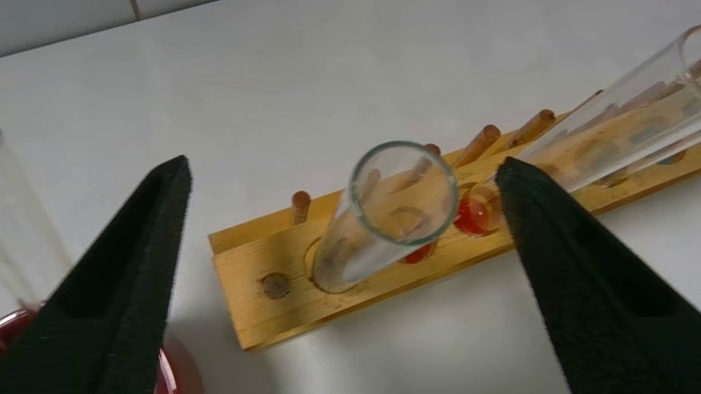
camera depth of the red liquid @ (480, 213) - 19 centimetres
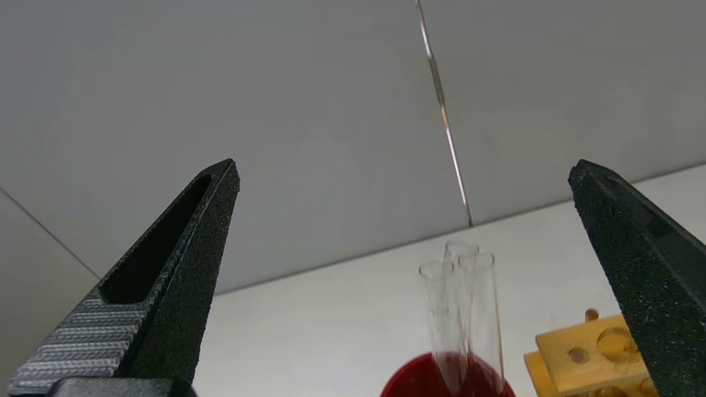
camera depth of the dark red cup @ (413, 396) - 28 centimetres
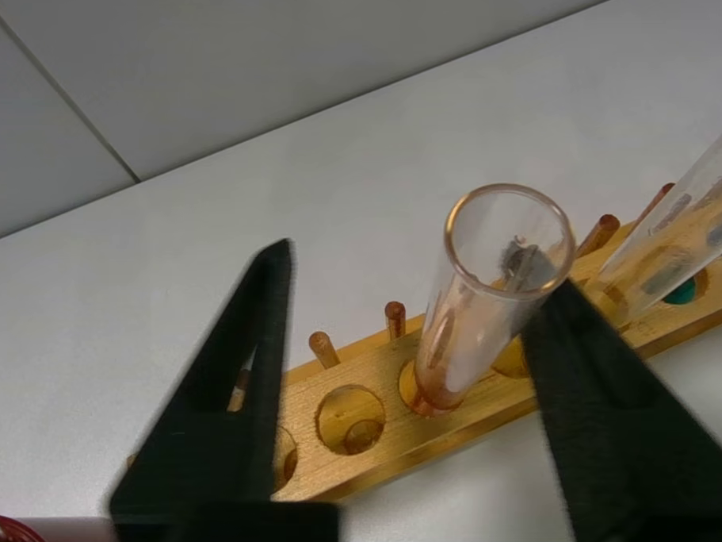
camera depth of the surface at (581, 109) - 31 centimetres
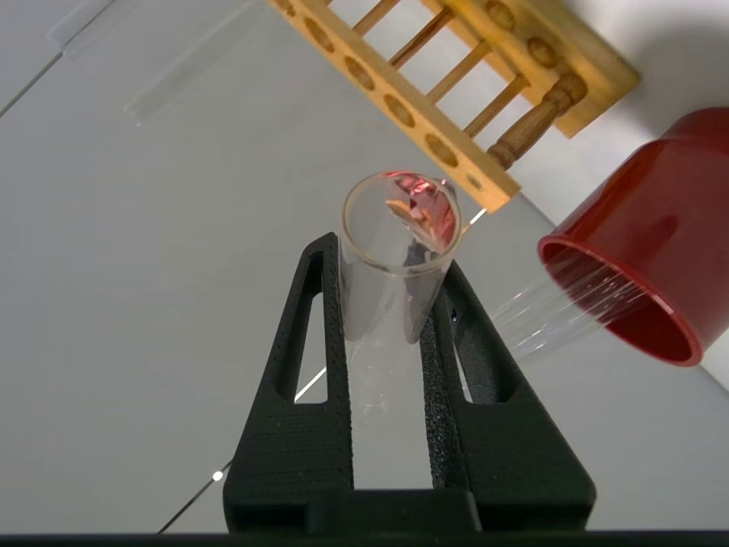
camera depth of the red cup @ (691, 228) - 20 centimetres
